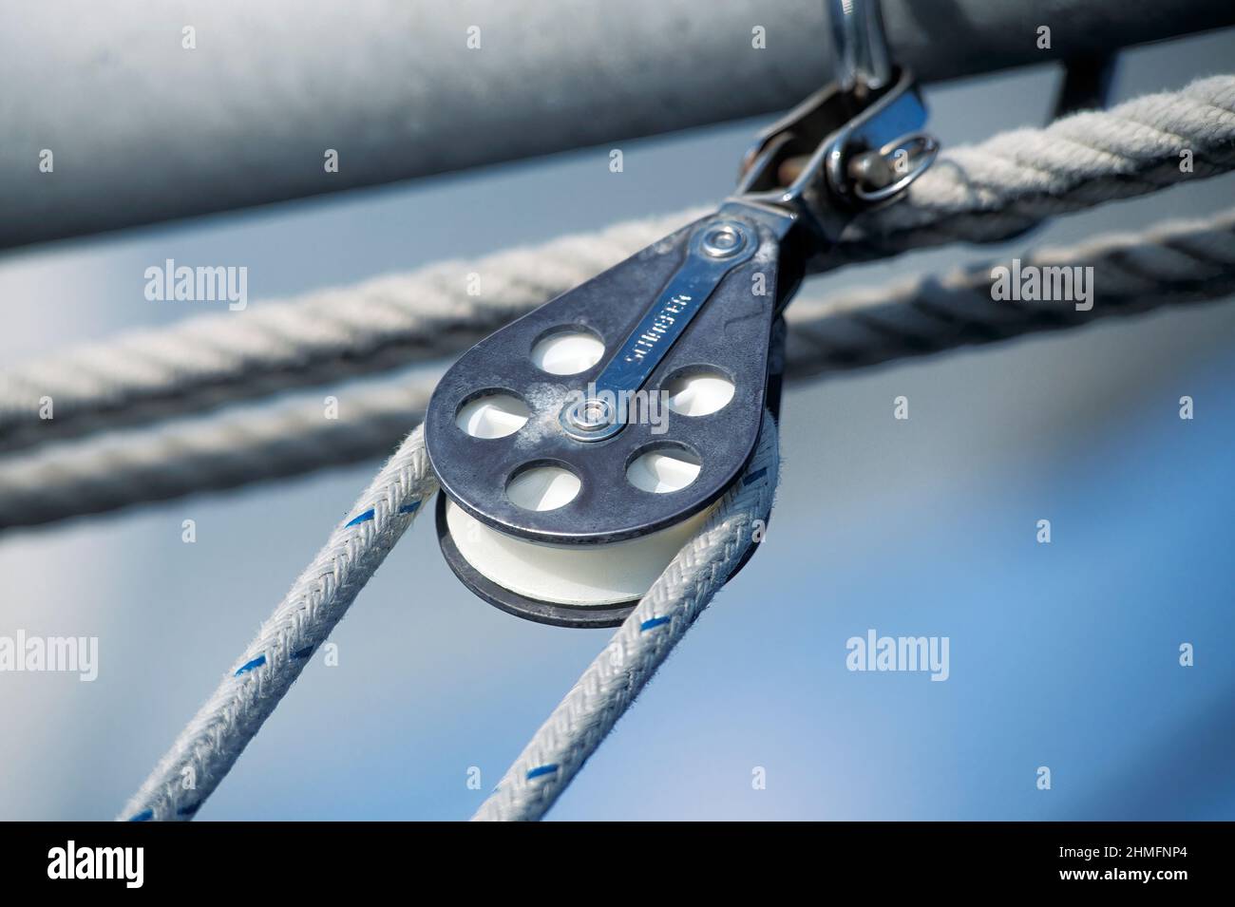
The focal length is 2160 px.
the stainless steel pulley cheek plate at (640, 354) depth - 35.3 cm
